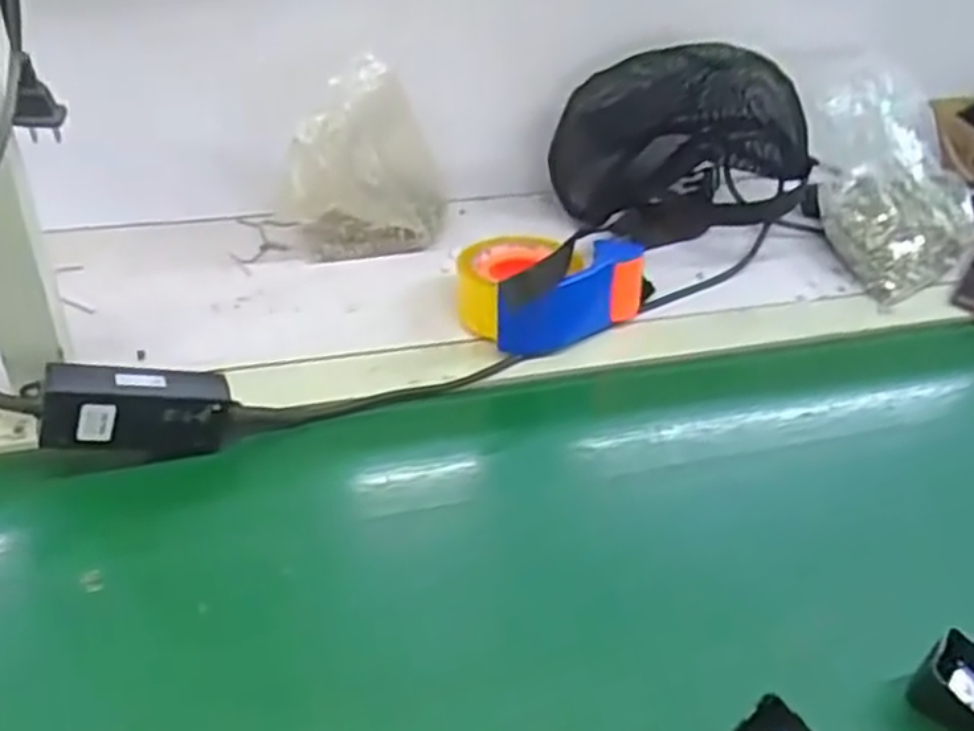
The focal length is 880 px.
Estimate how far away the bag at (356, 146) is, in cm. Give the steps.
Endpoints: (364, 55), (364, 257)
Physical span ≈ 18.0 cm
Span in the image = 257 - 55 = 202 px
Distance from the camera = focal length · physical span / span in the image = 880 · 18.0 / 202 = 78.4 cm
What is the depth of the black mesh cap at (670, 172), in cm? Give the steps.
Endpoints: (502, 285), (806, 183)
Physical span ≈ 31.6 cm
Span in the image = √((806 - 502)² + (285 - 183)²) = 321 px
Distance from the camera = focal length · physical span / span in the image = 880 · 31.6 / 321 = 86.6 cm
